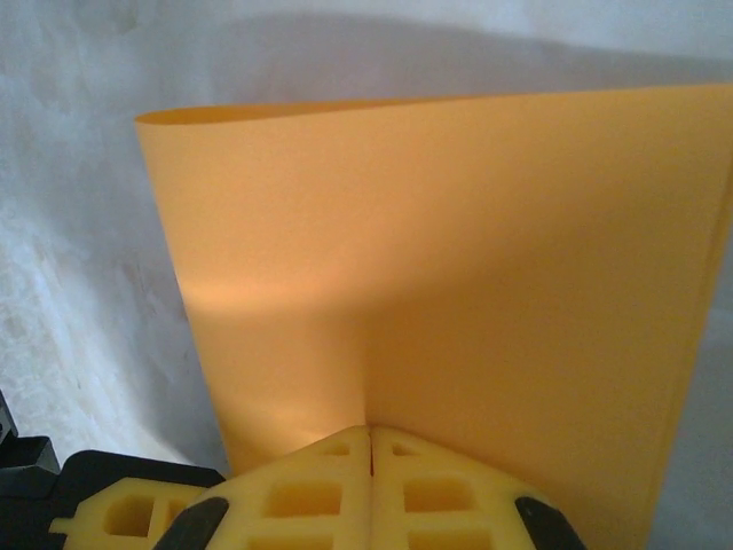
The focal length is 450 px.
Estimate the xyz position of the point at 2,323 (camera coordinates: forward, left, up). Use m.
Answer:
(0.308, 0.251, -0.030)

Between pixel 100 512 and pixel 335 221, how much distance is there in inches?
3.49

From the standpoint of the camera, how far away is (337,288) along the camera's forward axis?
0.08 meters

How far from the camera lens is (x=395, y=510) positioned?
0.06 meters

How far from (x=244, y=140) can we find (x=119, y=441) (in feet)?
0.60

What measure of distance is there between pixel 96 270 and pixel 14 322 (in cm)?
16.9

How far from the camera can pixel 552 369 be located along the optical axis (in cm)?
6.4

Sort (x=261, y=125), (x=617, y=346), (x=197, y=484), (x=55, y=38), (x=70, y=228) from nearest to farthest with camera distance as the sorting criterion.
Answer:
(x=617, y=346) → (x=261, y=125) → (x=197, y=484) → (x=55, y=38) → (x=70, y=228)

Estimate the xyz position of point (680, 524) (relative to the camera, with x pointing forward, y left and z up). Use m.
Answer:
(0.060, -0.042, -0.033)

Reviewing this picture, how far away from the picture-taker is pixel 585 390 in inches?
2.47

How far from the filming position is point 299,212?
0.08m

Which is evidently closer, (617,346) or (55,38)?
(617,346)

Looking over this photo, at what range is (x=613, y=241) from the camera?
55 mm

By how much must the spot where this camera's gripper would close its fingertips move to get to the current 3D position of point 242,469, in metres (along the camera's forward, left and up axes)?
(0.033, 0.036, -0.018)

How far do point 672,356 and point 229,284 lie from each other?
0.08 meters

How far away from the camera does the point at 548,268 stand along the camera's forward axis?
6.0 centimetres

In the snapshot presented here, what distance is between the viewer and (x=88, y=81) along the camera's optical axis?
5.35 inches

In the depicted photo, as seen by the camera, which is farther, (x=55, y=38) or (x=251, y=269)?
(x=55, y=38)

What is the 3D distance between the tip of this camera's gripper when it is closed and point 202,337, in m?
0.05

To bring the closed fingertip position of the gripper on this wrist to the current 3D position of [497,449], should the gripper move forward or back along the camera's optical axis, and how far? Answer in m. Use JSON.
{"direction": "back", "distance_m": 0.019}

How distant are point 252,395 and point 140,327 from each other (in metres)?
0.07

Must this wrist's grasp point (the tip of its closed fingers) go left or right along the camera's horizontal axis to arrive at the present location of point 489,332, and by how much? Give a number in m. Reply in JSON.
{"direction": "right", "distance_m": 0.018}

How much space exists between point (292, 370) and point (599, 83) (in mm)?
75

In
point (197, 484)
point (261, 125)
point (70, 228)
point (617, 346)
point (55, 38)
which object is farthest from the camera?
point (70, 228)

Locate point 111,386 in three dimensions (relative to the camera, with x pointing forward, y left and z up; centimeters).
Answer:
(19.4, 11.1, -4.6)

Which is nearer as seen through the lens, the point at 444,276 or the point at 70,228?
the point at 444,276

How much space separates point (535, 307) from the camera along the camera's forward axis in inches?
2.47
